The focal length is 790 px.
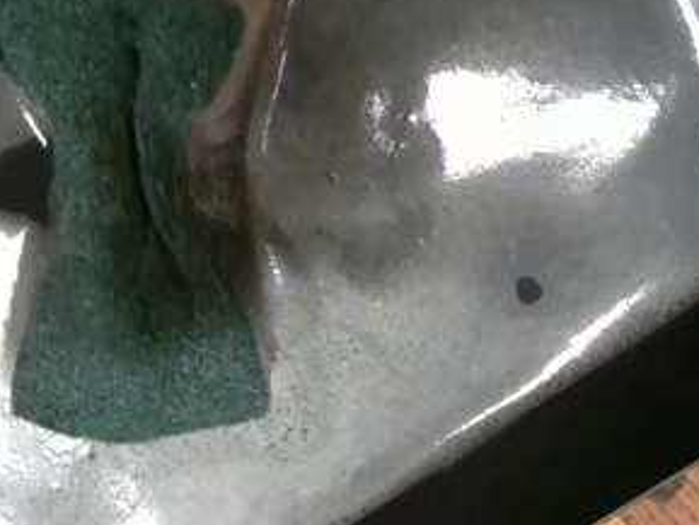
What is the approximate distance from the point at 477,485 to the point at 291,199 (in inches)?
3.20

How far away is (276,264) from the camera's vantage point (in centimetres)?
17.3

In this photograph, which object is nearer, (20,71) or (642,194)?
(20,71)

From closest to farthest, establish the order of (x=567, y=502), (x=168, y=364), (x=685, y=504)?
(x=168, y=364) → (x=567, y=502) → (x=685, y=504)

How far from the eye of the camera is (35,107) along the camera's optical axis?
138 mm

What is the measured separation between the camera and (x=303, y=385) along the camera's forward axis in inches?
7.33

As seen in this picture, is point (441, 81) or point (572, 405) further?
point (572, 405)

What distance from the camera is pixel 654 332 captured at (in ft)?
0.612

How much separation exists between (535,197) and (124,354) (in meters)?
0.092

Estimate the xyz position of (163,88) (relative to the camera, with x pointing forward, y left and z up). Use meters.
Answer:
(0.131, 0.031, 0.029)

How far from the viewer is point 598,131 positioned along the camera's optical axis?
167mm

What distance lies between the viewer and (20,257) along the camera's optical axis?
167 mm

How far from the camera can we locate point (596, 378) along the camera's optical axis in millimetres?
188

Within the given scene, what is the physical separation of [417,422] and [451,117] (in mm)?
75

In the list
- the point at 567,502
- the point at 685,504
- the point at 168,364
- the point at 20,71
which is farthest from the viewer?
the point at 685,504

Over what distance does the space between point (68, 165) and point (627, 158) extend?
11.5 cm

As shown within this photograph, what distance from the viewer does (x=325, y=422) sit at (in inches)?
7.51

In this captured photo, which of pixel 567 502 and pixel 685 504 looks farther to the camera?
pixel 685 504

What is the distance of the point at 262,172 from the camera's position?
0.539 feet

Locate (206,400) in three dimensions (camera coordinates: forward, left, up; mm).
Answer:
(157, 28, -27)

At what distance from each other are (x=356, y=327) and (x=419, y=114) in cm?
5.1

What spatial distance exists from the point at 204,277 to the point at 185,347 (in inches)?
0.55

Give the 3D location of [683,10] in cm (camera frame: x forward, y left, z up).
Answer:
(15.8, -6.8, 5.1)
